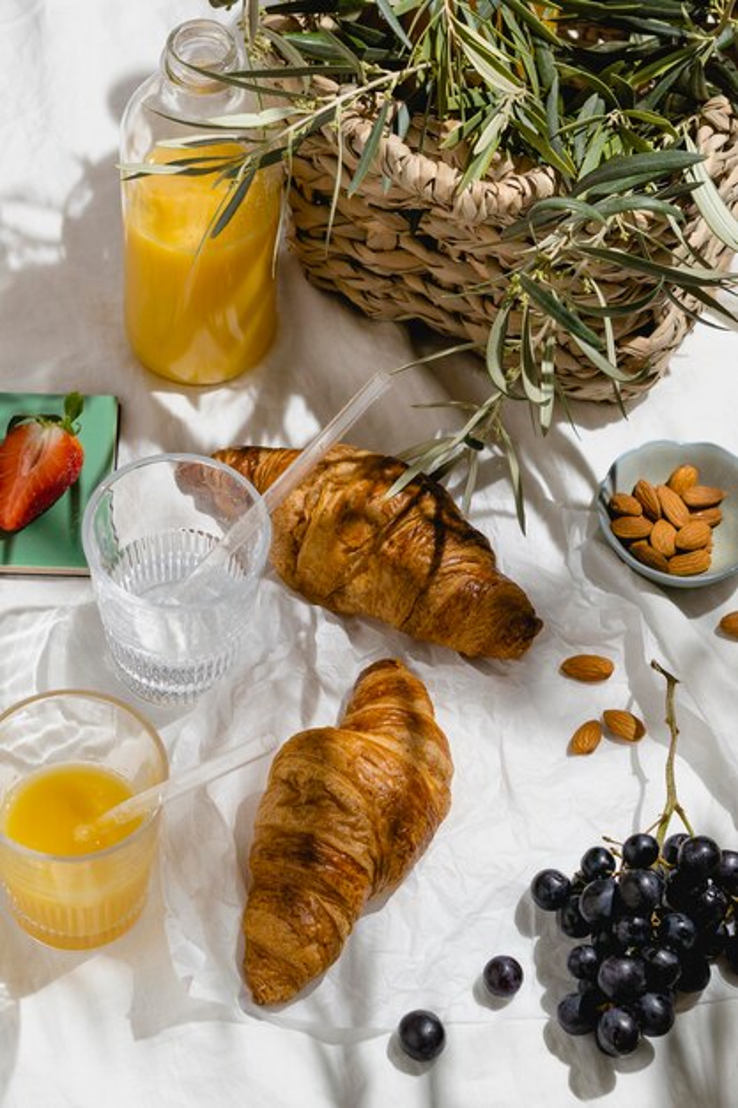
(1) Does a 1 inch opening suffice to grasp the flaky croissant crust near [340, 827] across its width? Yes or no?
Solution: No.
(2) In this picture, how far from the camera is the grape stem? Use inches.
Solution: 45.1 inches.
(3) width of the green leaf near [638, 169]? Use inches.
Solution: 0.4 inches.
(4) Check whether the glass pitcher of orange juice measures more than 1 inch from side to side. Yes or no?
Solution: Yes.
